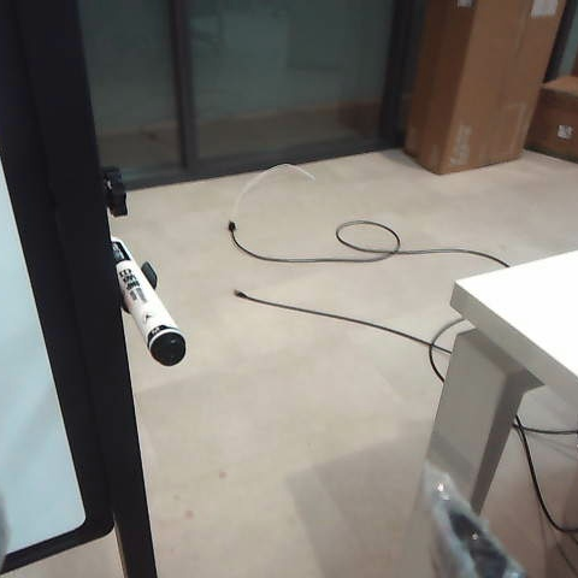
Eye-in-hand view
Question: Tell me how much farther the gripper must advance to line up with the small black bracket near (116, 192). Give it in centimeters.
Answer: 16.6

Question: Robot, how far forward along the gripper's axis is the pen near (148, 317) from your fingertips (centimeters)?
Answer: 13.2

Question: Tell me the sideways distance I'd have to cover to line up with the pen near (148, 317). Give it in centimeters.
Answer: left: 4.4

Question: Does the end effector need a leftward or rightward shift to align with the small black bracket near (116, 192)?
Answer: left

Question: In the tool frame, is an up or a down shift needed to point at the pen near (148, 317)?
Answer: down

